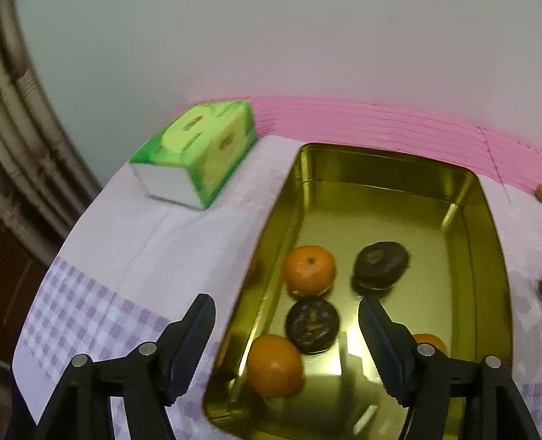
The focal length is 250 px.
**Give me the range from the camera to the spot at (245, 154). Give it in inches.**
approx. 12.4 inches

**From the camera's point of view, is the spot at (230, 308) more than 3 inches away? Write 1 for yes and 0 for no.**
1

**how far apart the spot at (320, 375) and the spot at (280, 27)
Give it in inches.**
approx. 17.9 inches

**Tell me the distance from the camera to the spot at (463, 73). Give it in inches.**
approx. 10.2 inches

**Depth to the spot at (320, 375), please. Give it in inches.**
approx. 5.8 inches

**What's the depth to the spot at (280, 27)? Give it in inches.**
approx. 12.6 inches

